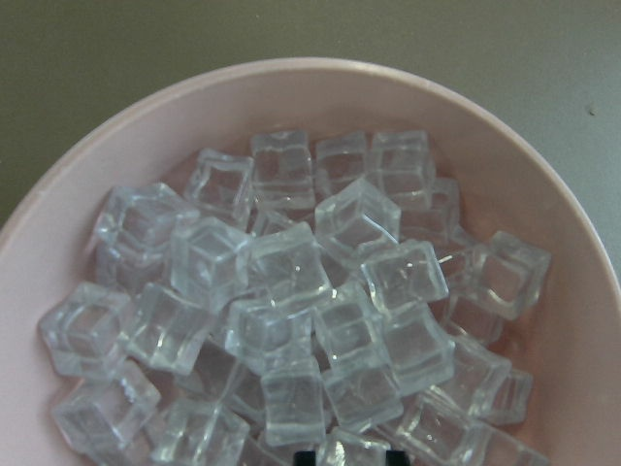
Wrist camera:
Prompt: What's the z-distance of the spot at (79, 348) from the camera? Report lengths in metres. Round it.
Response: 0.15 m.

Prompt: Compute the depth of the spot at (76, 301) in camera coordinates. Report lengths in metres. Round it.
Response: 0.15 m.

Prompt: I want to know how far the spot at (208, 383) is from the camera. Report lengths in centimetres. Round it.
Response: 16 cm.

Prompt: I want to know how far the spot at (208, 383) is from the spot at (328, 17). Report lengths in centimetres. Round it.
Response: 19 cm.

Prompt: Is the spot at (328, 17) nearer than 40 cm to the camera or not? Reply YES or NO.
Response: YES.

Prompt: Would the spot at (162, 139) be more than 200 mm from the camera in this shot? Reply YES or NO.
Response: NO.

